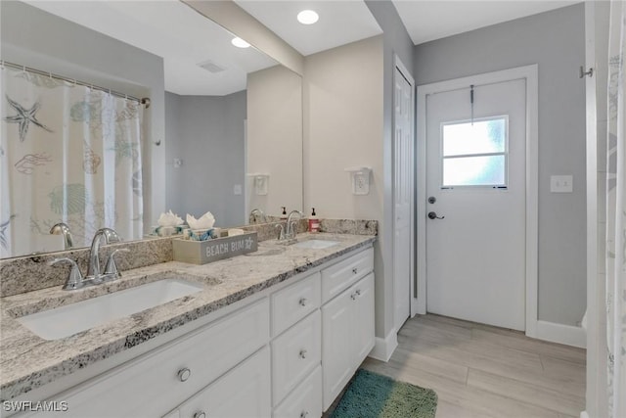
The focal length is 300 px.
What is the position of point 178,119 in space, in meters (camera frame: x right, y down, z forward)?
(-0.63, -0.42, 1.39)

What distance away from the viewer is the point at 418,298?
2.78 m

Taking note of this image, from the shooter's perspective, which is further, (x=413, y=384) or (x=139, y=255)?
(x=413, y=384)

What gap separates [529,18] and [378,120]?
154 cm

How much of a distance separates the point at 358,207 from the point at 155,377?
1624mm

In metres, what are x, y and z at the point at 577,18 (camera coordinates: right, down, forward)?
(1.90, -1.37, 2.14)

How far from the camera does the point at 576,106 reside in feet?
7.01

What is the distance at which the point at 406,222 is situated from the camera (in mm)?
2576

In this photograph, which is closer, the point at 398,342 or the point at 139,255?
the point at 139,255

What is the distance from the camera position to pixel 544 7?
2.19 metres

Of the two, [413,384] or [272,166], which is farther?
[272,166]

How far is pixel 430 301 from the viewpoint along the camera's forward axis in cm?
277

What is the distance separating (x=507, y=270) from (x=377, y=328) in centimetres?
125

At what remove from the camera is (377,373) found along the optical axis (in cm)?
187

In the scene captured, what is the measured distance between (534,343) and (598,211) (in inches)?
60.2

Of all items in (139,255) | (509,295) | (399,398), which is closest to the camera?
(139,255)

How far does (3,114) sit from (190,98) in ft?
2.30

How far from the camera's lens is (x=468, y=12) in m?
2.23

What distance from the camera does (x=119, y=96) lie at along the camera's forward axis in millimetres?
1167

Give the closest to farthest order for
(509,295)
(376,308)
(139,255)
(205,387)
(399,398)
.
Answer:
(205,387) < (139,255) < (399,398) < (376,308) < (509,295)

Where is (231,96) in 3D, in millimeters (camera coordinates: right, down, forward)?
(-481, -662, 1751)

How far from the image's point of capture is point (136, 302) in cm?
103

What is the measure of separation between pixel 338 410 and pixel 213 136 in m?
1.58
